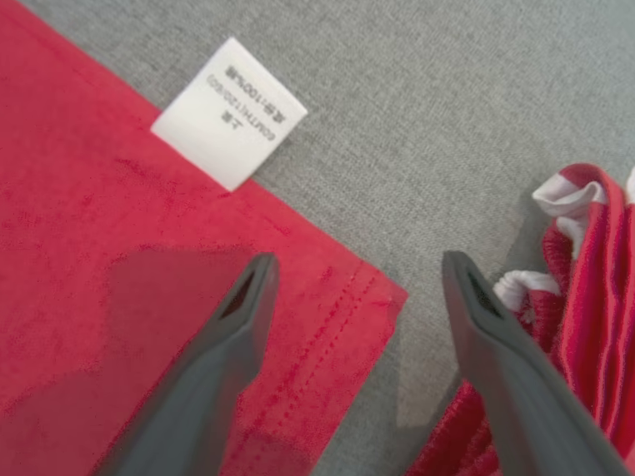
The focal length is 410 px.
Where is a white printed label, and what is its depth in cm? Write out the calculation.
Location: (233, 114)
Endpoints: (191, 161), (269, 73)
Span in the image = √((269 − 191)² + (161 − 73)²) = 118 px
Physical span ≈ 3.1 cm
Distance from the camera = focal length × physical span / span in the image = 410 × 3.1 / 118 = 10.8 cm
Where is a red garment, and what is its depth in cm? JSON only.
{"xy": [30, 247], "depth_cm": 10.0}
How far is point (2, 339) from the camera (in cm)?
9.7
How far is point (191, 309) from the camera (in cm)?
11.2
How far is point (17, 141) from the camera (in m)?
0.100
